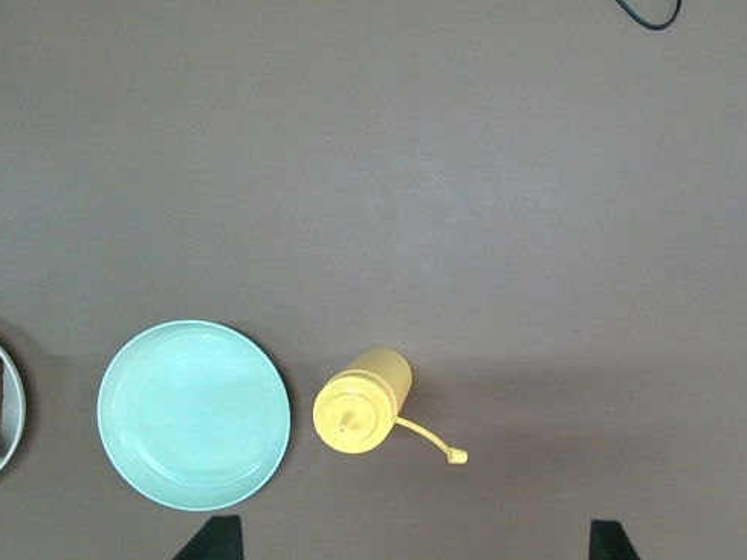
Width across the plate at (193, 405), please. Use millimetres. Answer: ~196mm
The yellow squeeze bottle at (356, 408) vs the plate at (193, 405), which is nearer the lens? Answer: the yellow squeeze bottle
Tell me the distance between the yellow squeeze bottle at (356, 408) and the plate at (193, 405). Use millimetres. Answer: ~264mm
